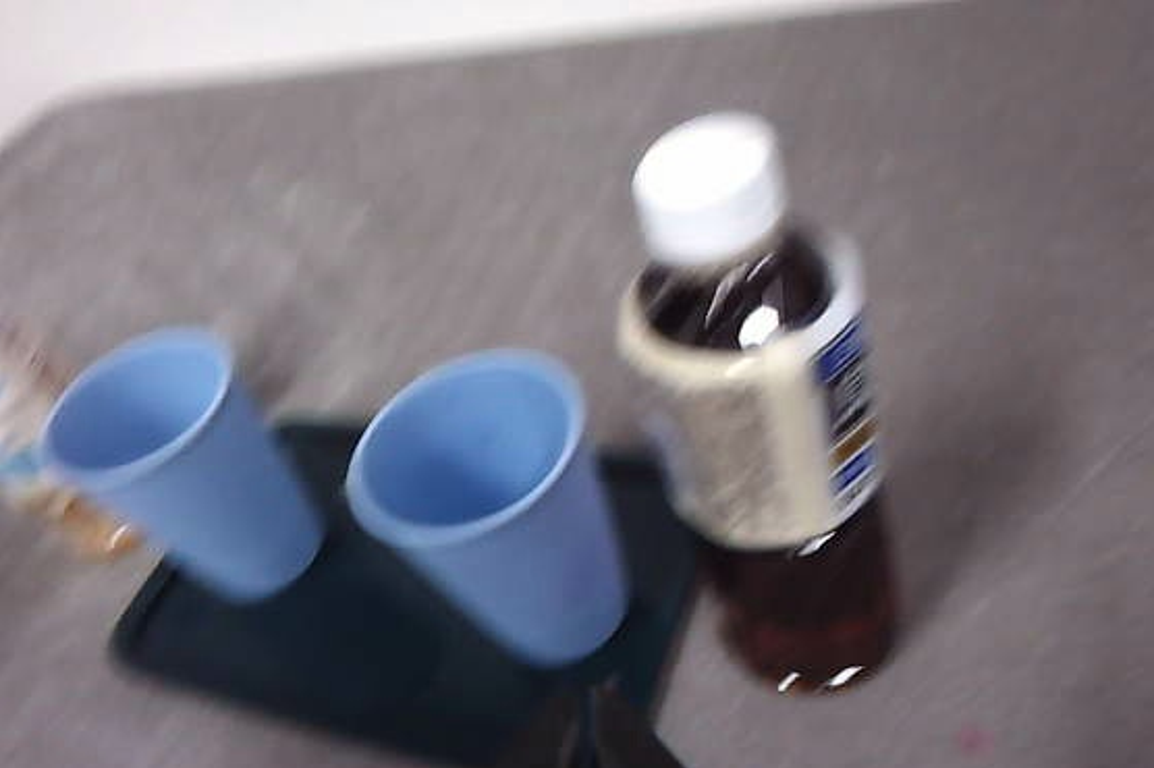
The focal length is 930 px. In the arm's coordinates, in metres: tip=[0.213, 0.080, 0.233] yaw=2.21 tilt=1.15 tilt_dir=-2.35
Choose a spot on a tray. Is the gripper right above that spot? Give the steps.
Tray: at (358, 654)
Going straight down, the gripper lands: below the image
Offset right in the image: about -0.165 m
Offset up in the image: about 0.165 m
Image right, in the arm's axes = (cos(yaw), sin(yaw)) = (cos(2.21), sin(2.21)) = (-0.597, 0.803)
Image up, in the arm's axes = (-sin(yaw), cos(yaw)) = (-0.803, -0.597)
Move = offset right * image right + offset up * image up = -0.165 * (-0.597, 0.803) + 0.165 * (-0.803, -0.597) = (-0.034, -0.231) m
Target = tip + move = (0.213, 0.080) + (-0.034, -0.231) = (0.179, -0.151) m
Length of the move = sqrt((-0.034)^2 + (-0.231)^2) = 0.233 m
Lined up (within 0.02 m)? 0.233 >= 0.02, so no
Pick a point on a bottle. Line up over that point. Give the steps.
Bottle: at (739, 322)
Going straight down, the gripper lands: below the image
Offset right in the image: about 0.028 m
Offset up in the image: about 0.113 m
Image right, in the arm's axes = (cos(yaw), sin(yaw)) = (cos(2.21), sin(2.21)) = (-0.597, 0.803)
Image up, in the arm's axes = (-sin(yaw), cos(yaw)) = (-0.803, -0.597)
Move = offset right * image right + offset up * image up = 0.028 * (-0.597, 0.803) + 0.113 * (-0.803, -0.597) = (-0.107, -0.045) m
Target = tip + move = (0.213, 0.080) + (-0.107, -0.045) = (0.106, 0.035) m
Length of the move = sqrt((-0.107)^2 + (-0.045)^2) = 0.116 m
Already lined up (within 0.02 m)? 0.116 >= 0.02, so no
